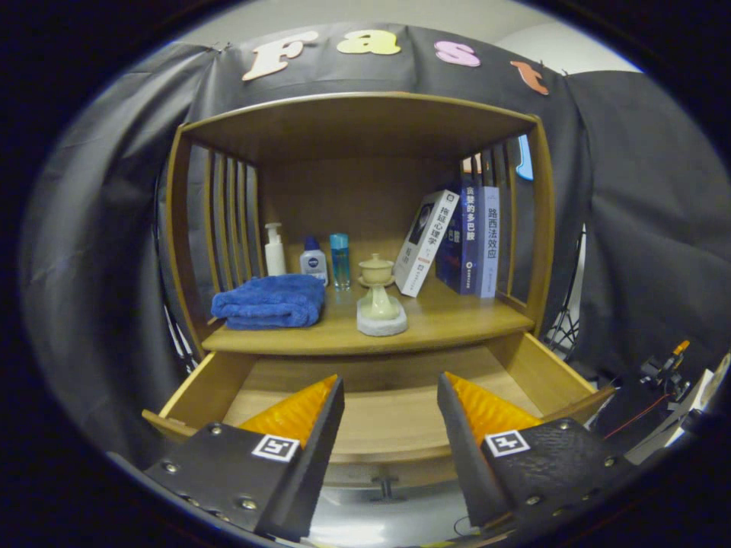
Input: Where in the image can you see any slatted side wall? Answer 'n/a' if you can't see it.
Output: 507,221
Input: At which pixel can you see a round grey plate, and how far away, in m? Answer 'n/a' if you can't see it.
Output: n/a
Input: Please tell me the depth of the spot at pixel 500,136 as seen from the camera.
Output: 0.35 m
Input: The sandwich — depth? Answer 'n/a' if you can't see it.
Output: n/a
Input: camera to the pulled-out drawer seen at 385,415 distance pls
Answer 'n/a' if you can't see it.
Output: 0.31 m
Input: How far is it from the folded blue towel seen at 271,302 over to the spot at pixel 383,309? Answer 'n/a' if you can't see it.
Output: 0.17 m
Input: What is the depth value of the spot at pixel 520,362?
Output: 0.33 m
